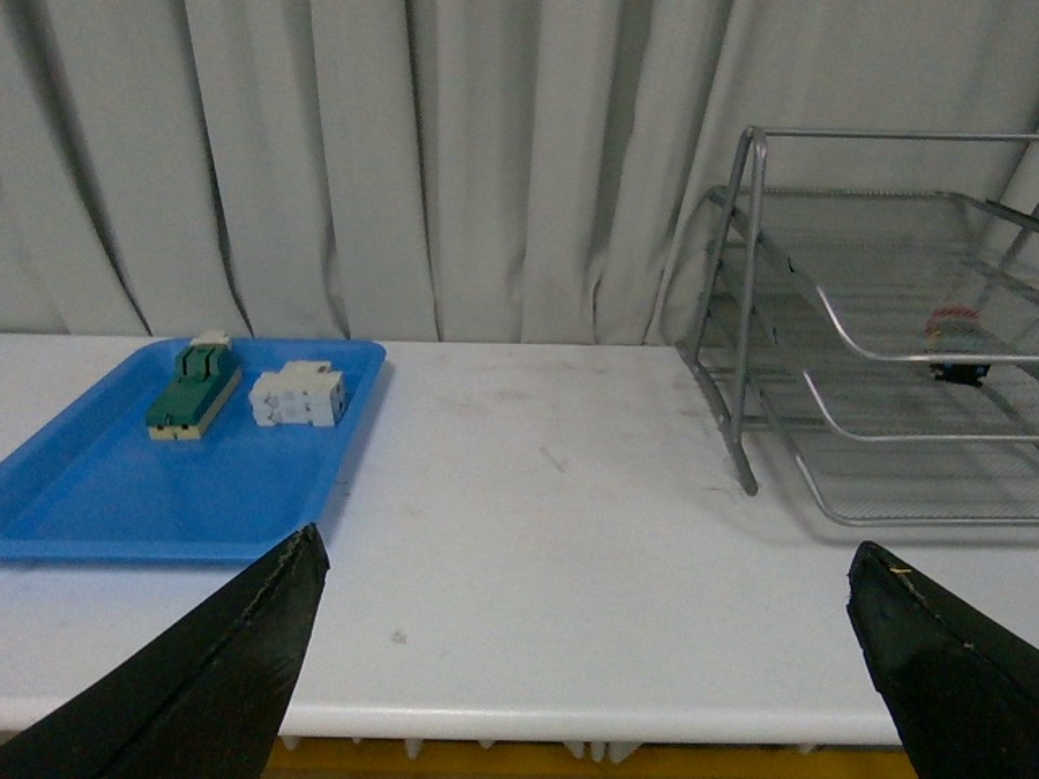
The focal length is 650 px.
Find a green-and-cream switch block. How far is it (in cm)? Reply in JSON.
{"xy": [195, 391], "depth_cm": 59.8}
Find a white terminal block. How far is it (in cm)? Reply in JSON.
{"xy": [297, 395], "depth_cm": 58.7}
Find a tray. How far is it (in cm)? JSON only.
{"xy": [99, 489], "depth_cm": 52.5}
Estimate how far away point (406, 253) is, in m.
0.69
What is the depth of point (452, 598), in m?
0.43
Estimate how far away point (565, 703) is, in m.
0.37
